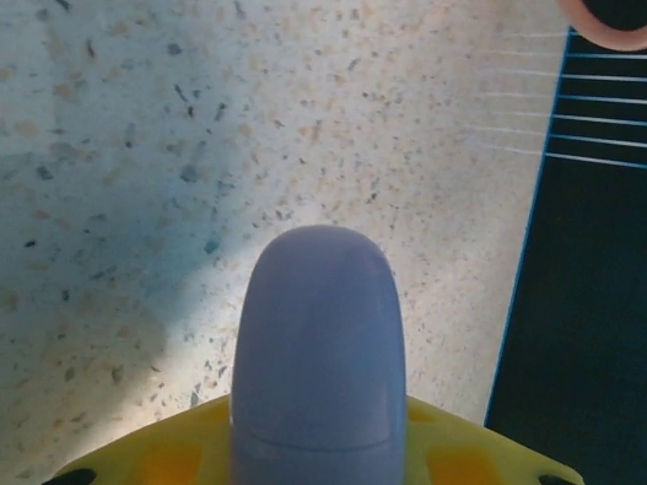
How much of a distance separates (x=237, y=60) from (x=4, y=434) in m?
0.079

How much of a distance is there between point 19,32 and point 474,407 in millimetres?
447

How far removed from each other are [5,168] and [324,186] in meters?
0.084

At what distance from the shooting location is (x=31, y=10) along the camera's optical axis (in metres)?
0.063

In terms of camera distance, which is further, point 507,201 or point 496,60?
point 507,201

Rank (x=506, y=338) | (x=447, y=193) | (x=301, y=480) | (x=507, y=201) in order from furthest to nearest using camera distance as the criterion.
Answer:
(x=506, y=338), (x=507, y=201), (x=447, y=193), (x=301, y=480)

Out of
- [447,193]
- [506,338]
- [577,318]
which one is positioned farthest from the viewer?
[506,338]

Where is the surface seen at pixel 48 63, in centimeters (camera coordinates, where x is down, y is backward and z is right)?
(-2.6, -6.6, -3.9)

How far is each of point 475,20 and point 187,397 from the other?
0.191 metres

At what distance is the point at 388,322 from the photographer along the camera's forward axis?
0.065 m

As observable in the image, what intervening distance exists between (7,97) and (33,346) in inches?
1.51

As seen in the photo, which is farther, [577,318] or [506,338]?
[506,338]

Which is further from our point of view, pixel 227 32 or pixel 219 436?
pixel 227 32

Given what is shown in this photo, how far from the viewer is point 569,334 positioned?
0.512 metres

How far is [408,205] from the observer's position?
192mm

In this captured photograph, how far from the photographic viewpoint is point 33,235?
7.0cm

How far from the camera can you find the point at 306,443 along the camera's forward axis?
5.5 cm

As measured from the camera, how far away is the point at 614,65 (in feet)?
1.422

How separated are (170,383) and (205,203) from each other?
4.0 centimetres

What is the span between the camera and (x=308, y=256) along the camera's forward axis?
0.066 m

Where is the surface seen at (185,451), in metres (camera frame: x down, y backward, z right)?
(0.030, -0.068, -0.020)

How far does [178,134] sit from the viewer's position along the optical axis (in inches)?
3.49

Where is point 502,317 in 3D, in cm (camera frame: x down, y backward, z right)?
(6.9, -44.7, 16.6)
